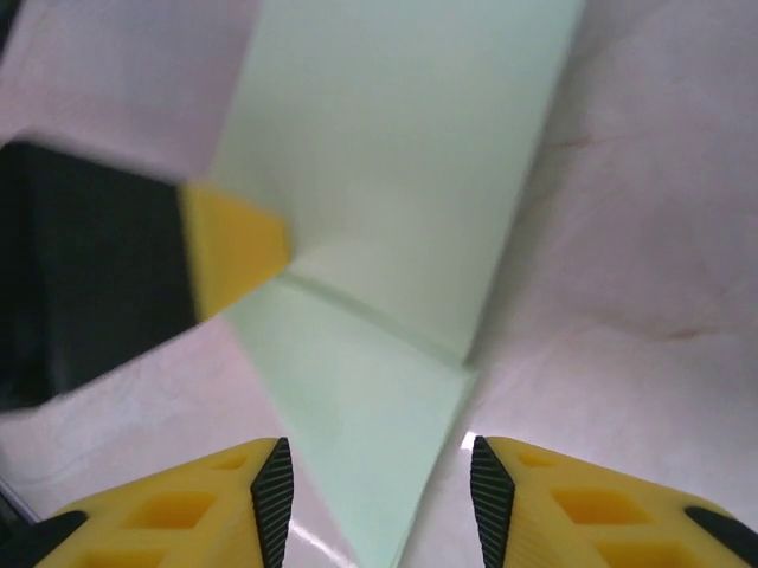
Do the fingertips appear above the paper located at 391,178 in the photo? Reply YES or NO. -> NO.
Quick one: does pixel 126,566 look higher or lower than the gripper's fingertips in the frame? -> In the frame, pixel 126,566 appears lower than the gripper's fingertips.
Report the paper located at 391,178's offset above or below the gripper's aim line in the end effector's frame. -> The gripper should go 3.9 cm up.
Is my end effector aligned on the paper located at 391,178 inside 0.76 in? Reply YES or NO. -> NO
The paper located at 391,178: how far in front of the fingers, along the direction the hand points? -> 7.7 cm from the fingertips.
